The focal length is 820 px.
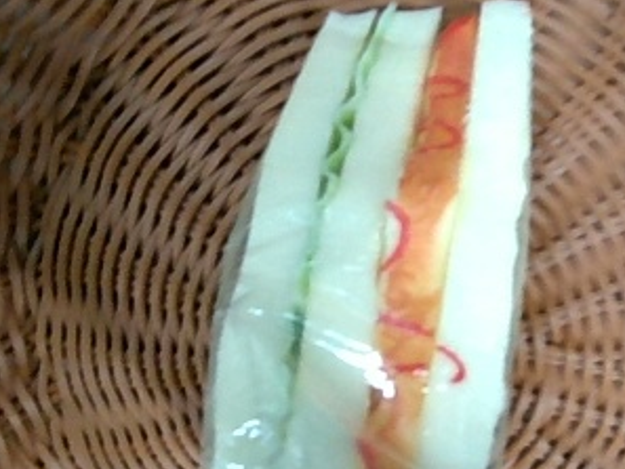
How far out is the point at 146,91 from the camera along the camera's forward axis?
229 mm

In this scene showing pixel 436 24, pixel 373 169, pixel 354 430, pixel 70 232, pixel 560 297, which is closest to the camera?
pixel 354 430

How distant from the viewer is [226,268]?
6.36 inches

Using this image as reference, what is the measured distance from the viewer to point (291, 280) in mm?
147

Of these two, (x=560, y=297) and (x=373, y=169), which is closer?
(x=373, y=169)

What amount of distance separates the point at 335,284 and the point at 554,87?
0.309 feet

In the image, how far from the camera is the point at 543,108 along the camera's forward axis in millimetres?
205

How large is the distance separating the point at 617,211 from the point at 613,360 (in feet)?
0.133

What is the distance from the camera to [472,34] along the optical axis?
17.8 centimetres

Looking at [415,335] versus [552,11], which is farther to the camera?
[552,11]

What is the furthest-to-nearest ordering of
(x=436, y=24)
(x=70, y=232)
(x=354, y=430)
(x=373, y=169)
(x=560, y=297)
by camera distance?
(x=70, y=232) > (x=560, y=297) > (x=436, y=24) > (x=373, y=169) > (x=354, y=430)

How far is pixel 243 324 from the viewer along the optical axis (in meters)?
0.146

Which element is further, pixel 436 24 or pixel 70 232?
pixel 70 232

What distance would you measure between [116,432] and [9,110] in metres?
0.096

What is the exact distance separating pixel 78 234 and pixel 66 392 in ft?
0.158

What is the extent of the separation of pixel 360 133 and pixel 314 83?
0.020m

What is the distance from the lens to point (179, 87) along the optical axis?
22.6 cm

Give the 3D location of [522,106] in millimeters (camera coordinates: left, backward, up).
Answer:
(-43, -164, 26)

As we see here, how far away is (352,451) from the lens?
0.436ft

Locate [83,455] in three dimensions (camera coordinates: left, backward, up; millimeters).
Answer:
(68, -256, -67)

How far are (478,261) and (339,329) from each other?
29mm

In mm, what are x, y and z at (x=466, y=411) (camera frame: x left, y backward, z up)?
(-26, -136, -30)

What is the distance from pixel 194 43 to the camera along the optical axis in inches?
8.84
